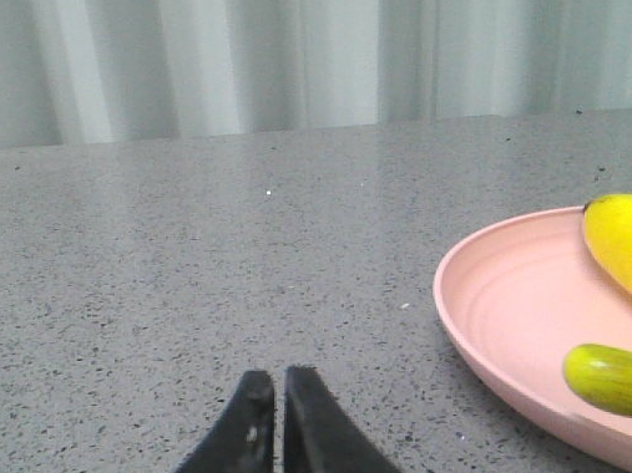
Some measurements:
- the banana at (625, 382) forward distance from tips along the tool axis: 3.7 cm
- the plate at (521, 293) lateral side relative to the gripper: right
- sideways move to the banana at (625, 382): right: 8.9 cm
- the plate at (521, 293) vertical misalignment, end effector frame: down: 4.3 cm
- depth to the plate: 29.4 cm
